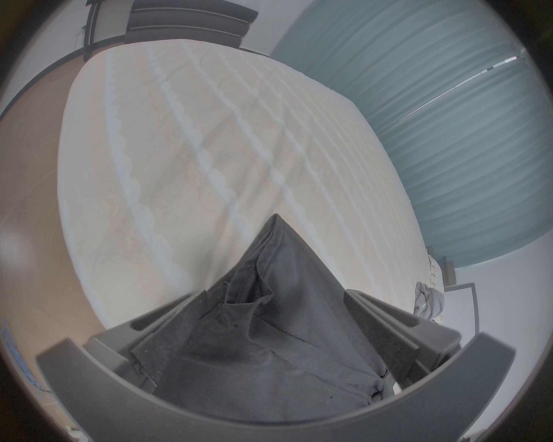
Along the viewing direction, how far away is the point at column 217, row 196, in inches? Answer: 5.6 in, roughly.
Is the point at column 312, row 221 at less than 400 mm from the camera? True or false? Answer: true
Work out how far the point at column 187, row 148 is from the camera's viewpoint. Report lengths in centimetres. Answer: Looks like 13.4 cm.
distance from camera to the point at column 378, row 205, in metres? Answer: I'd say 0.378 m.
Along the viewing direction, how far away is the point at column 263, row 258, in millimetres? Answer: Somewhere near 146 mm.
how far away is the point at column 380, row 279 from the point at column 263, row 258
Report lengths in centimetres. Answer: Best guess: 28.7 cm.
